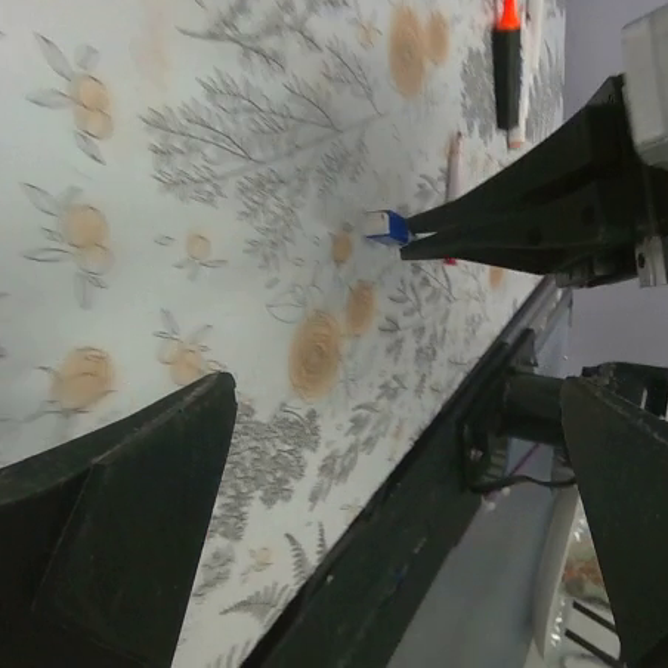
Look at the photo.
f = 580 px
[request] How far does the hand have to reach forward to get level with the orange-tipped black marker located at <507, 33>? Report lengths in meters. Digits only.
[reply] 0.34
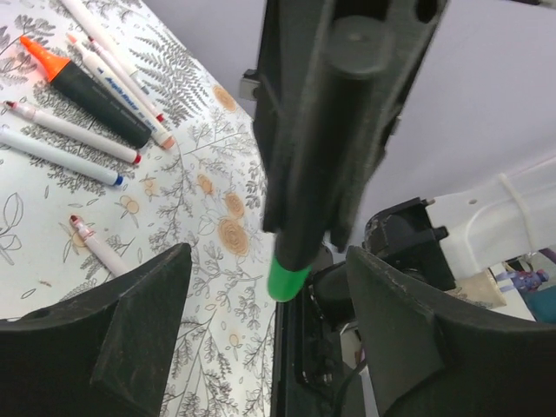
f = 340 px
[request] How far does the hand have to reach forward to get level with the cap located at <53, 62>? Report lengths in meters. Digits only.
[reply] 0.14
